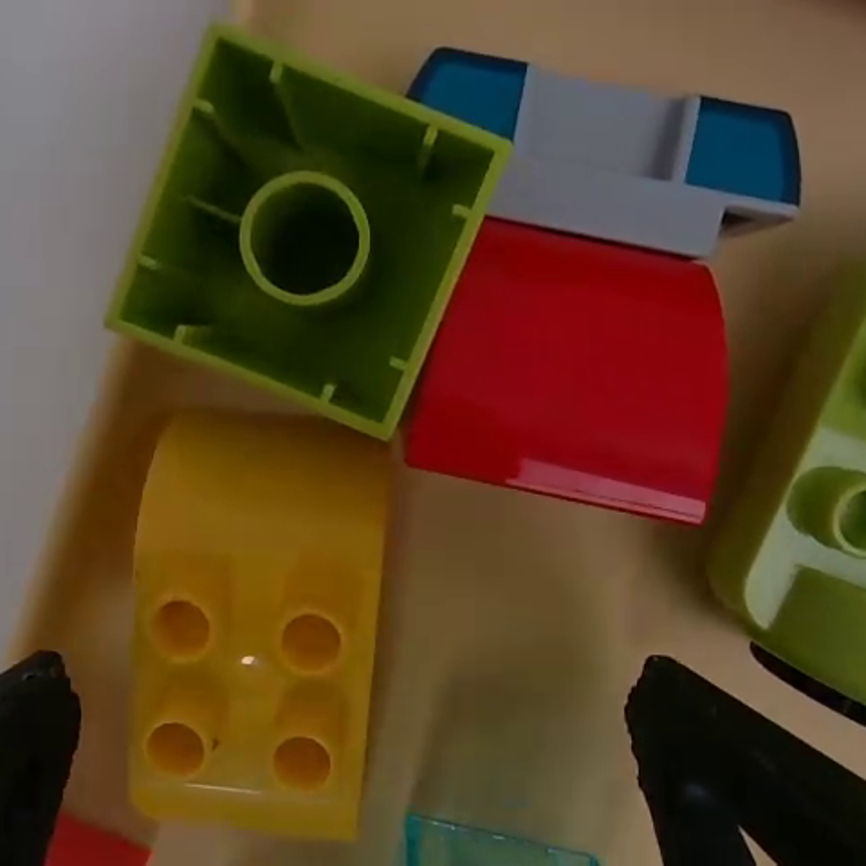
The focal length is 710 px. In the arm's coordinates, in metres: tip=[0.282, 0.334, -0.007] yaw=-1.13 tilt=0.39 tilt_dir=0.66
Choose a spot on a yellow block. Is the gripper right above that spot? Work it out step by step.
Yellow block: at (258, 623)
Going straight down, the gripper lands at: (349, 695)
Error right in the picture ≈ -0.011 m
Error up in the picture ≈ 0.012 m
Picture right, in the arm's axes = (cos(yaw), sin(yaw)) = (cos(-1.13), sin(-1.13)) = (0.427, -0.904)
Picture up, in the arm's axes = (-sin(yaw), cos(yaw)) = (0.904, 0.427)
Move = error right · picture right + error up · picture up = -0.011 · (0.427, -0.904) + 0.012 · (0.904, 0.427) = (0.006, 0.015) m
Goal = tip + move = (0.282, 0.334) + (0.006, 0.015) = (0.288, 0.349) m
Length of the move = √(0.006² + 0.015²) = 0.016 m
Lined up (within 0.02 m)? 0.016 < 0.02, so yes
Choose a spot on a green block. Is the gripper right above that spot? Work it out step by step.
Green block: at (446, 235)
Going straight down, the gripper lands at: (349, 695)
Error right in the picture ≈ 0.013 m
Error up in the picture ≈ 0.057 m
Picture right, in the arm's axes = (cos(yaw), sin(yaw)) = (cos(-1.13), sin(-1.13)) = (0.427, -0.904)
Picture up, in the arm's axes = (-sin(yaw), cos(yaw)) = (0.904, 0.427)
Move = error right · picture right + error up · picture up = 0.013 · (0.427, -0.904) + 0.057 · (0.904, 0.427) = (0.057, 0.013) m
Goal = tip + move = (0.282, 0.334) + (0.057, 0.013) = (0.339, 0.347) m
Length of the move = √(0.057² + 0.013²) = 0.058 m
Lined up (within 0.02 m)? 0.058 ≥ 0.02, so no
